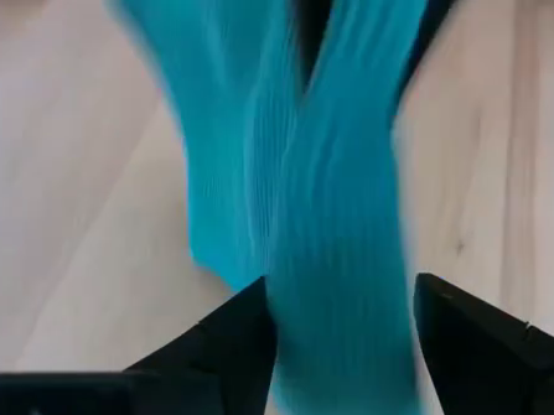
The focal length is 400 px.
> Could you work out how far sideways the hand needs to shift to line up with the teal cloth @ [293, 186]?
0.012 metres left
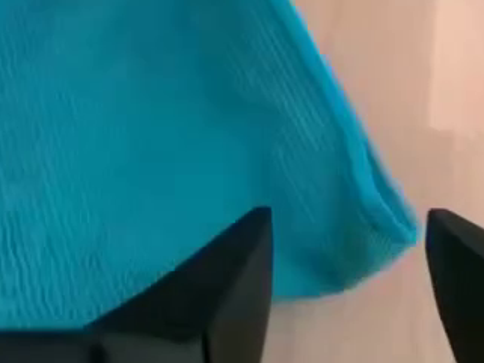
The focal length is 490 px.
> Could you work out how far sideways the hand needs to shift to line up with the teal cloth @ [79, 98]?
0.078 metres left
